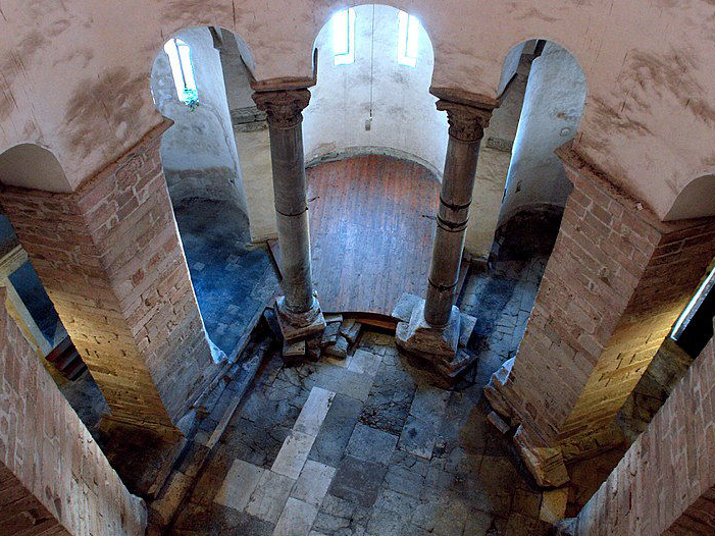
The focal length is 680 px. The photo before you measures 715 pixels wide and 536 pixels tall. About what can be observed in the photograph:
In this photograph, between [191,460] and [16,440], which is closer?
[16,440]

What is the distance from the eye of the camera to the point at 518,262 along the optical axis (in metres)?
10.6

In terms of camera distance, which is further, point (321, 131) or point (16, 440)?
point (321, 131)

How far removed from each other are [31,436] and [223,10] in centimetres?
368

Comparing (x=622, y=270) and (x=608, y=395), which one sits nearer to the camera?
(x=622, y=270)

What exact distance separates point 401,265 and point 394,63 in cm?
332

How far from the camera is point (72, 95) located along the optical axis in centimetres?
511

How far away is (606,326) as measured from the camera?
628 centimetres

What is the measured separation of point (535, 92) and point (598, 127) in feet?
11.4

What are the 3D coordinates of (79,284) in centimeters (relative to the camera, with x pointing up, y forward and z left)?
(-15, 629, 259)

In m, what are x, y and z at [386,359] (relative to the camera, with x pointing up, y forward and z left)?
(-1.24, 9.28, -0.39)

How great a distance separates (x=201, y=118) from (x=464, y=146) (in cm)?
510

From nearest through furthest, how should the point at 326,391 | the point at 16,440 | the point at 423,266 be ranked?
the point at 16,440 → the point at 326,391 → the point at 423,266

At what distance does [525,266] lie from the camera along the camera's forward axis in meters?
10.6

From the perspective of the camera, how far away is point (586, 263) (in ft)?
20.3

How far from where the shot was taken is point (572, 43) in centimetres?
529

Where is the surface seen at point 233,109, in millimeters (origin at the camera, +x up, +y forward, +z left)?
(2076, 8804, 1628)

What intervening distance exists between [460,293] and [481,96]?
14.6ft

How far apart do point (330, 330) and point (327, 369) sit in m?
0.54

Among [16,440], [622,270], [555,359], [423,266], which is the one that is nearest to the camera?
[16,440]

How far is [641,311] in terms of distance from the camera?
6116 mm

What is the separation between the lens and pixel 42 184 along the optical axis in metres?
5.46

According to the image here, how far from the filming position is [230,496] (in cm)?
790
